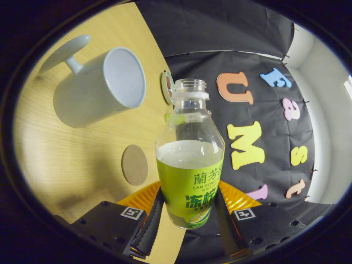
greater camera distance (the point at (248,171), the uncapped bottle at (189,154)): the point at (248,171)
direct distance the point at (248,171)–the point at (167,158): 0.802 m
measured depth of the point at (114,167): 0.203 m
nearest pick (the point at (259,79), the point at (197,178)): the point at (197,178)
the point at (167,158) depth value: 0.090 m
